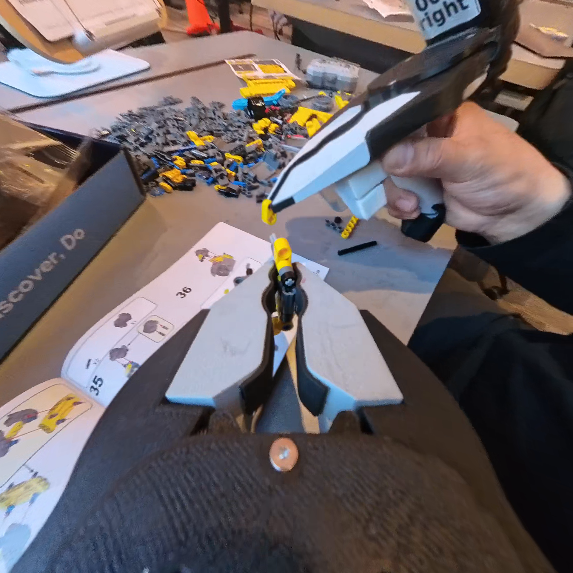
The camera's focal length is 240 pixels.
**Range to the point at <225, 64> in inches? Answer in JSON.**
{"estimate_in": 21.0}

**Check whether the distance from the camera to the point at <359, 197> exceeds 3 inches. Answer in JSON.**
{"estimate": true}

**the point at <468, 322> vs the point at <271, 116>, which is further away
Answer in JSON.**
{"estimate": "point at <271, 116>"}

**Compute the depth of the point at <572, 218> in camera coordinates. Report lengths in inches. Answer in JSON.**
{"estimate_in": 6.7}

